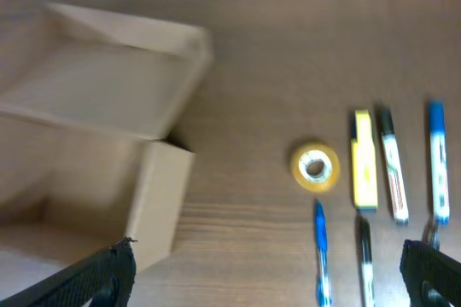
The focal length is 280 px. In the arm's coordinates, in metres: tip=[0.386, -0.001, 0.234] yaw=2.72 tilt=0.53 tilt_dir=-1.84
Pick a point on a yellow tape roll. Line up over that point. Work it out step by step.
Yellow tape roll: pixel (313, 153)
Spot straight below the gripper: (289, 199)
Gap right in the picture ≈ 0.030 m
Gap up in the picture ≈ 0.056 m
Picture right, in the arm's axes = (cos(yaw), sin(yaw)) = (cos(2.72), sin(2.72)) = (-0.912, 0.409)
Picture up, in the arm's axes = (-sin(yaw), cos(yaw)) = (-0.409, -0.912)
Move = gap right × picture right + gap up × picture up = 0.030 × (-0.912, 0.409) + 0.056 × (-0.409, -0.912) = (-0.050, -0.039) m
Goal = tip + move = (0.386, -0.001) + (-0.050, -0.039) = (0.336, -0.040) m
Length of the move = √((-0.050)² + (-0.039)²) = 0.063 m
Lined up already (within 0.02 m)? 0.063 ≥ 0.02, so no
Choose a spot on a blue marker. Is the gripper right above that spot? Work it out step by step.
Blue marker: pixel (439, 166)
Spot straight below the gripper: (289, 199)
Gap right in the picture ≈ 0.173 m
Gap up in the picture ≈ 0.040 m
Picture right, in the arm's axes = (cos(yaw), sin(yaw)) = (cos(2.72), sin(2.72)) = (-0.912, 0.409)
Picture up, in the arm's axes = (-sin(yaw), cos(yaw)) = (-0.409, -0.912)
Move = gap right × picture right + gap up × picture up = 0.173 × (-0.912, 0.409) + 0.040 × (-0.409, -0.912) = (-0.174, 0.034) m
Goal = tip + move = (0.386, -0.001) + (-0.174, 0.034) = (0.212, 0.033) m
Length of the move = √((-0.174)² + 0.034²) = 0.177 m
Lined up (within 0.02 m)? 0.177 ≥ 0.02, so no
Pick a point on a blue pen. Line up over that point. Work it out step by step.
Blue pen: pixel (323, 282)
Spot straight below the gripper: (289, 199)
Gap right in the picture ≈ 0.040 m
Gap up in the picture ≈ -0.096 m
Picture right, in the arm's axes = (cos(yaw), sin(yaw)) = (cos(2.72), sin(2.72)) = (-0.912, 0.409)
Picture up, in the arm's axes = (-sin(yaw), cos(yaw)) = (-0.409, -0.912)
Move = gap right × picture right + gap up × picture up = 0.040 × (-0.912, 0.409) + (-0.096) × (-0.409, -0.912) = (0.003, 0.104) m
Goal = tip + move = (0.386, -0.001) + (0.003, 0.104) = (0.389, 0.103) m
Length of the move = √(0.003² + 0.104²) = 0.104 m
Lined up already (within 0.02 m)? 0.104 ≥ 0.02, so no
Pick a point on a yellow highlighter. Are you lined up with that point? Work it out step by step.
Yellow highlighter: pixel (364, 179)
Spot straight below the gripper: (289, 199)
Gap right in the picture ≈ 0.089 m
Gap up in the picture ≈ 0.026 m
Picture right, in the arm's axes = (cos(yaw), sin(yaw)) = (cos(2.72), sin(2.72)) = (-0.912, 0.409)
Picture up, in the arm's axes = (-sin(yaw), cos(yaw)) = (-0.409, -0.912)
Move = gap right × picture right + gap up × picture up = 0.089 × (-0.912, 0.409) + 0.026 × (-0.409, -0.912) = (-0.092, 0.013) m
Goal = tip + move = (0.386, -0.001) + (-0.092, 0.013) = (0.294, 0.012) m
Length of the move = √((-0.092)² + 0.013²) = 0.093 m
Lined up (within 0.02 m)? 0.093 ≥ 0.02, so no
